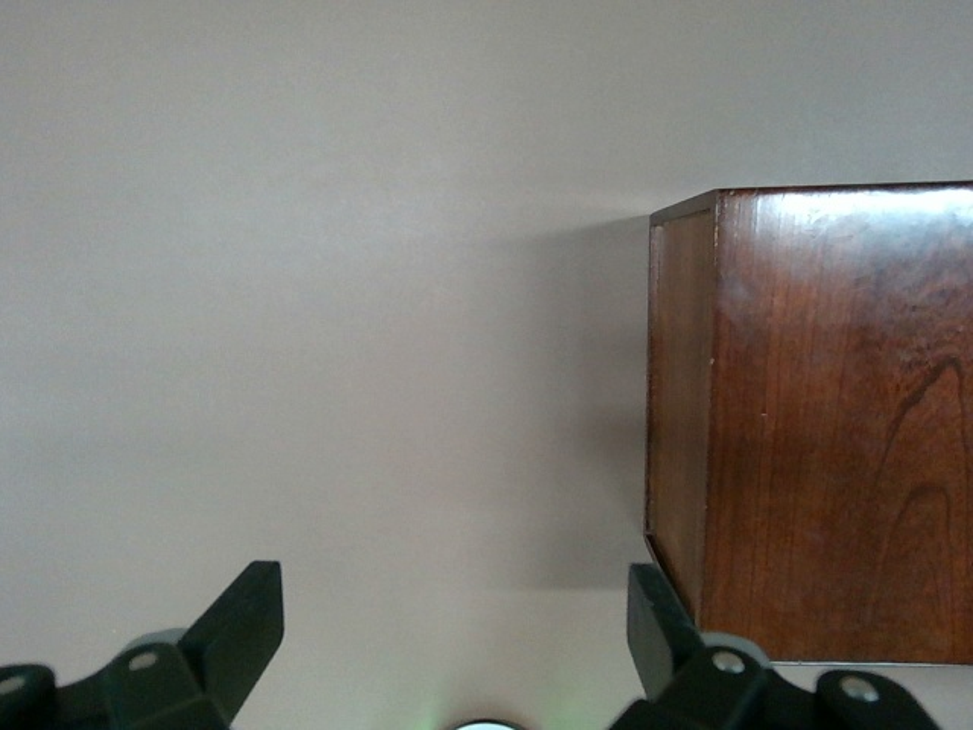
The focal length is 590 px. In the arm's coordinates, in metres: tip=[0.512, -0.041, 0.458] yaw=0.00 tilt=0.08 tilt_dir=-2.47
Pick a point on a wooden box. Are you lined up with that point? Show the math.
Wooden box: at (809, 475)
Where the gripper would land: (509, 369)
Error right in the image ~ 0.215 m
Error up in the image ~ -0.048 m
Image right, in the arm's axes = (cos(yaw), sin(yaw)) = (cos(0.00), sin(0.00)) = (1.000, 0.000)
Image up, in the arm's axes = (-sin(yaw), cos(yaw)) = (0.000, 1.000)
Move = error right * image right + error up * image up = 0.215 * (1.000, 0.000) + (-0.048) * (0.000, 1.000) = (0.215, -0.048) m
New position = tip + move = (0.512, -0.041) + (0.215, -0.048) = (0.727, -0.089) m
Distance to move = sqrt(0.215**2 + (-0.048)**2) = 0.220 m
Lined up (within 0.02 m)? 0.220 >= 0.02, so no
